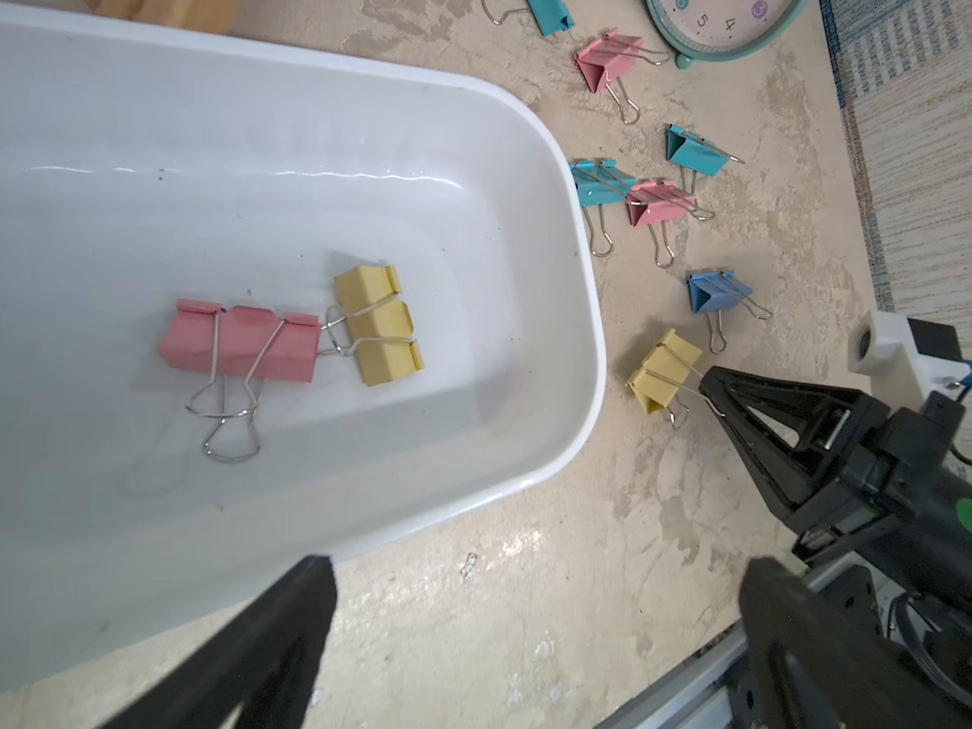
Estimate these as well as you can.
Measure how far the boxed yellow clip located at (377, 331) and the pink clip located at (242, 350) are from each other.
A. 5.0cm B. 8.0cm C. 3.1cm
A
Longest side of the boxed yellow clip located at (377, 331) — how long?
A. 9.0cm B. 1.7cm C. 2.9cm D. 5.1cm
D
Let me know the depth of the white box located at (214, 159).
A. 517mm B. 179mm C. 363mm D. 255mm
B
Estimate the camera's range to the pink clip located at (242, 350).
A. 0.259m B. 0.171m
B
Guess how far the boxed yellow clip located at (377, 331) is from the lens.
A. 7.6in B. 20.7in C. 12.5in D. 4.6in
A
